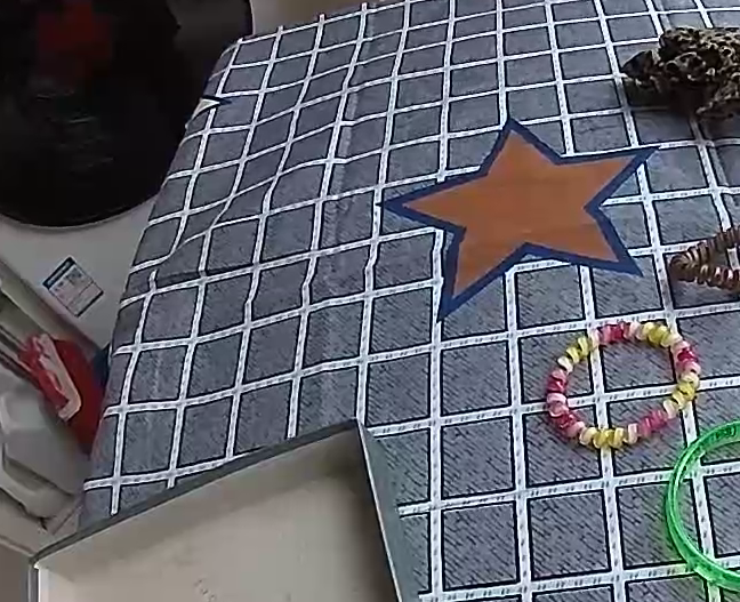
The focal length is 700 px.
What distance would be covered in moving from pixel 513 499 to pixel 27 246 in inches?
41.20

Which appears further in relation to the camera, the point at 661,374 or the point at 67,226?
the point at 67,226

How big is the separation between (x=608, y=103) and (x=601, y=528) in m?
0.292

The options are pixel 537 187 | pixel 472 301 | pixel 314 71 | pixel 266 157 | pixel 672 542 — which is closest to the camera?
pixel 672 542

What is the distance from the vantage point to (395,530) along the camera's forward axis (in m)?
0.295

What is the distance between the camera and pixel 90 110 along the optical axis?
1.020 m

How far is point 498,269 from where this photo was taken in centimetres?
38.2

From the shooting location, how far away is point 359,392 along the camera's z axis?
0.365m

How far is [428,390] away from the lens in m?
0.350

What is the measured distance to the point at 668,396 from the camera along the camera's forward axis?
0.303 m

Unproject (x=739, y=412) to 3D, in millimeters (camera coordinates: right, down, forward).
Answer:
(167, 46, 286)

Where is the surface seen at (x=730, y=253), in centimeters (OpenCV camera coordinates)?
(18.6, -3.3, 34.1)

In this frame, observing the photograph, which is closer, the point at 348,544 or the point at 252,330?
the point at 348,544

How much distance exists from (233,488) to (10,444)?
0.895 metres

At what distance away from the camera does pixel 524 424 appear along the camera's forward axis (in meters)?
0.320

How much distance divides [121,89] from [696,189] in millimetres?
919

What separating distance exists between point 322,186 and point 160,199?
0.151 metres

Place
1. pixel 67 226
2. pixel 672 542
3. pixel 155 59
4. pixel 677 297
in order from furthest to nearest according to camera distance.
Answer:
pixel 67 226, pixel 155 59, pixel 677 297, pixel 672 542

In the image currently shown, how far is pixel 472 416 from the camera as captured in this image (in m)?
0.332

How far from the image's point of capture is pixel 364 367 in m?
0.373

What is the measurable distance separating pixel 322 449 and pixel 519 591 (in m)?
0.112

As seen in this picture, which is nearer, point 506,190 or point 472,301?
point 472,301

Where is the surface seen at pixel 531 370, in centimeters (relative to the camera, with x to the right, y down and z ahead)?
(7.9, 3.4, 33.7)
